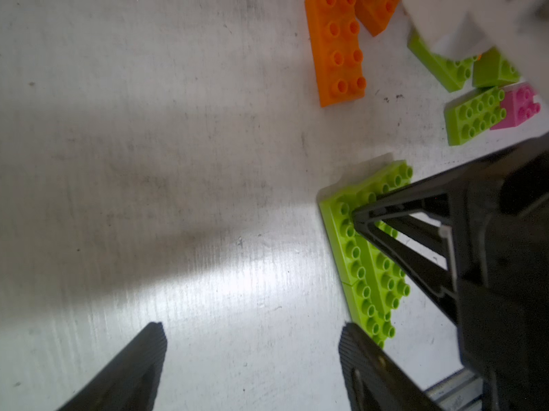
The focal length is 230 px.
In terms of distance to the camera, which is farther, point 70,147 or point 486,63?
point 486,63

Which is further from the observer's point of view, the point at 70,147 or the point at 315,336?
the point at 315,336

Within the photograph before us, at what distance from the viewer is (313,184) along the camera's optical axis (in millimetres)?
168

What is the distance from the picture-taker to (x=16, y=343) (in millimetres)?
102

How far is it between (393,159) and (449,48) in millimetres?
113

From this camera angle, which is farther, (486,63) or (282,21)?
(486,63)

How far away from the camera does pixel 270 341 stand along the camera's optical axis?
0.17 metres

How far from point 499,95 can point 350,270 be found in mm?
211

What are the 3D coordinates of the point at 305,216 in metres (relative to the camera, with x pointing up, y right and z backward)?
(-0.008, 0.021, -0.168)

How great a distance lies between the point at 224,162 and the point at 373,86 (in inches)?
5.06

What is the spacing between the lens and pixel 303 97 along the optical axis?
0.16 meters

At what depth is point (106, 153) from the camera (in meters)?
0.11

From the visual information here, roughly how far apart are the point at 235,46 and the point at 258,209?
0.305ft

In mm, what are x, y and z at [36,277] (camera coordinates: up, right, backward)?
(-34, -119, -103)

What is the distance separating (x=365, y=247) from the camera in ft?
0.58

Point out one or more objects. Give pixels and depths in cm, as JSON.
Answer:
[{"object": "worktop", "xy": [102, 142], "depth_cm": 11.0}, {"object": "loose green brick", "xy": [470, 119], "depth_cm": 21.2}, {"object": "pink brick", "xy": [518, 107], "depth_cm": 23.2}]

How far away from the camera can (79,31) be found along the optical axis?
10.1 centimetres

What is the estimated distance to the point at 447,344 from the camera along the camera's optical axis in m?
0.26
